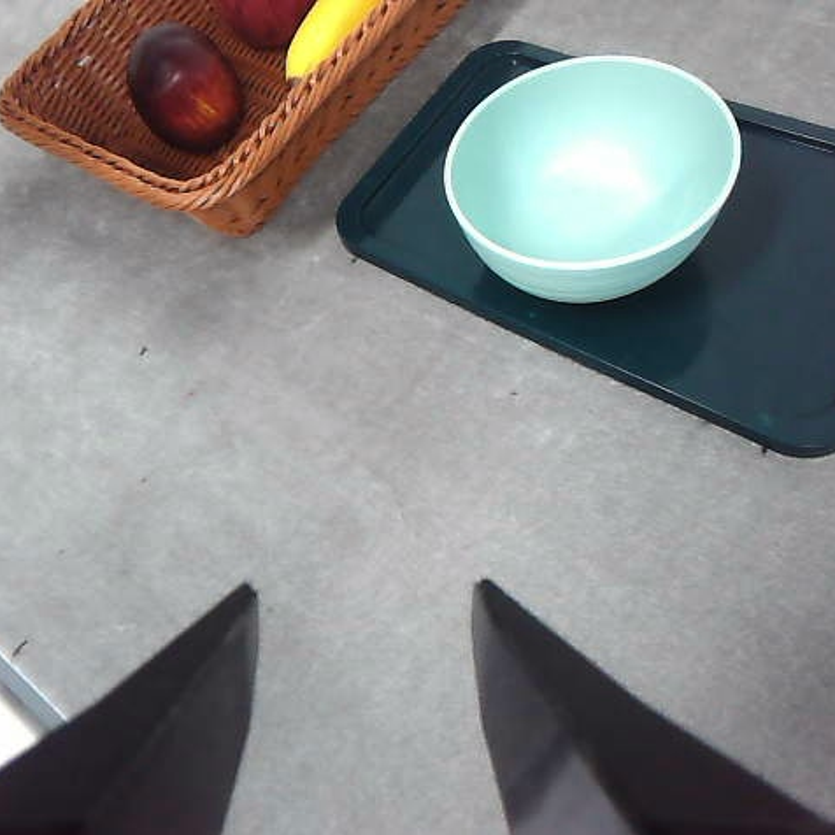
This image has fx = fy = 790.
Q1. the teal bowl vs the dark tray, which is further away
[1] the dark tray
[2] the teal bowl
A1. 2

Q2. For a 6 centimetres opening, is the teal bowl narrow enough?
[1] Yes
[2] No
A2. 2

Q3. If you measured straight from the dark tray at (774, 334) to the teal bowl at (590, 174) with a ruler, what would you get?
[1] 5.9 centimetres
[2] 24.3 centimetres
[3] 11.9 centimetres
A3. 3

